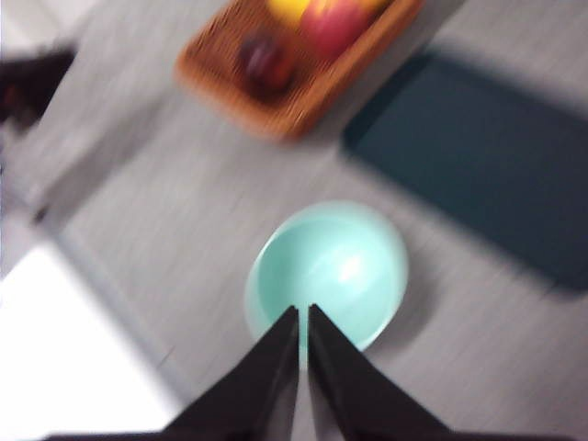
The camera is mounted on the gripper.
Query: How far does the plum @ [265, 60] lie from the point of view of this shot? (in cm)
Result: It's about 45 cm away.
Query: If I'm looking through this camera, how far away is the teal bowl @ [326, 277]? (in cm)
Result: Approximately 37 cm.
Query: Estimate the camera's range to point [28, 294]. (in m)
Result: About 0.46 m from the camera.
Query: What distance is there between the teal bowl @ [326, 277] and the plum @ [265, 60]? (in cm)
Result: roughly 24 cm
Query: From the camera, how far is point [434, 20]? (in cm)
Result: 49 cm from the camera.
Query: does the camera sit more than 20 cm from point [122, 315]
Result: yes
